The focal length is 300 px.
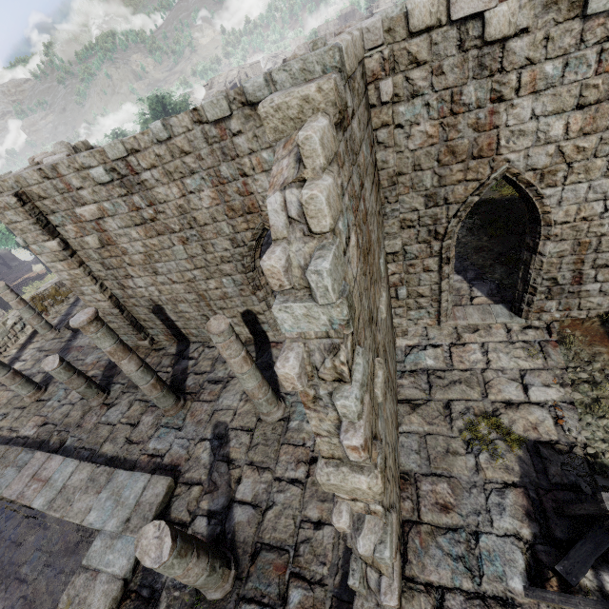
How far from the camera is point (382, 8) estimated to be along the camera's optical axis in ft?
253

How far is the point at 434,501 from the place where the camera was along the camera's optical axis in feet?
18.9

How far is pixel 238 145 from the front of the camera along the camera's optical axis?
21.6ft

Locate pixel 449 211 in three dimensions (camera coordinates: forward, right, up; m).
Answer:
(6.45, 3.07, 1.96)

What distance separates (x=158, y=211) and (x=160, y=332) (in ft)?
18.5

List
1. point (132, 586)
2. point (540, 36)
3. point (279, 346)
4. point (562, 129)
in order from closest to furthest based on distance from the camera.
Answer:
point (540, 36)
point (562, 129)
point (132, 586)
point (279, 346)

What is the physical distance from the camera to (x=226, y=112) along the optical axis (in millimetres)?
6121

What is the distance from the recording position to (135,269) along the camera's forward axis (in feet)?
32.4

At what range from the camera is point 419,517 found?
18.5 ft

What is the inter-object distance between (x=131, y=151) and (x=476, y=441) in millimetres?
10073

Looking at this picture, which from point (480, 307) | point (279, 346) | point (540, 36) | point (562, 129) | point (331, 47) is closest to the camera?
point (331, 47)

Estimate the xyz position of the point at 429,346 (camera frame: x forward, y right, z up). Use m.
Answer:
(8.24, 3.39, -1.15)

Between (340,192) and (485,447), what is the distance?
6.06 meters

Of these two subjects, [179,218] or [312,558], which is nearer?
[312,558]

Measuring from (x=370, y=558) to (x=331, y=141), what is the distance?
18.1ft

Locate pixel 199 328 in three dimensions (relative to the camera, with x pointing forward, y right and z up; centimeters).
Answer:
(1127, -389, -90)

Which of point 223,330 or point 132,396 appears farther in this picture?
point 132,396

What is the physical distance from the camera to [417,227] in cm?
684

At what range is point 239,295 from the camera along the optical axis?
9.66 meters

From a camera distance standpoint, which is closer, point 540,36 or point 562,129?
point 540,36

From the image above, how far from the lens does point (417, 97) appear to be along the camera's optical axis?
210 inches

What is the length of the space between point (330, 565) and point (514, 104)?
862 cm

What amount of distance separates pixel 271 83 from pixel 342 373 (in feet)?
18.6
